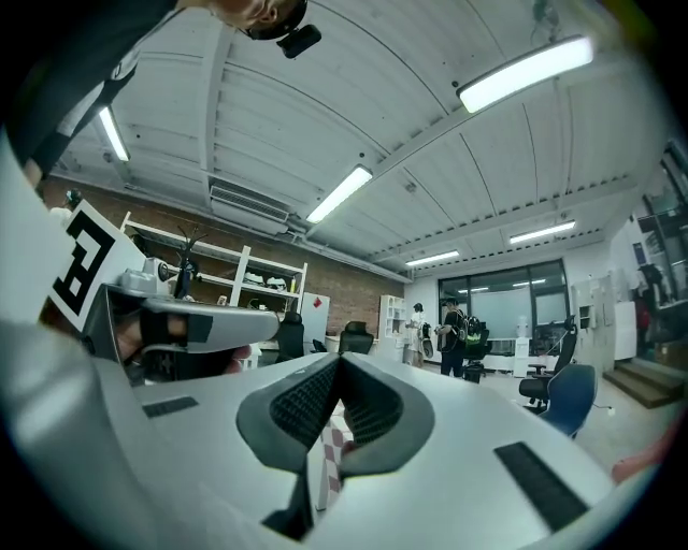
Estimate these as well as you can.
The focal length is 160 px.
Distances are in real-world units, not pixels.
A straight line from the spot at pixel [214, 328] to the spot at pixel [423, 191] would be 2.59 m long.
The z-distance from the camera to the spot at pixel [420, 223] is 2.78 m.
The estimated depth of the spot at pixel [234, 173] from the camera is 1.95 m.
Of the spot at pixel [436, 223] and the spot at pixel [214, 328], the lower depth value goes to the spot at pixel [214, 328].
The distance between the lens and the spot at pixel [421, 237] is 3.25 m.
Looking through the camera, the spot at pixel [256, 174] is about 2.00 m away.
The spot at pixel [423, 191] is at a depth of 2.03 m.
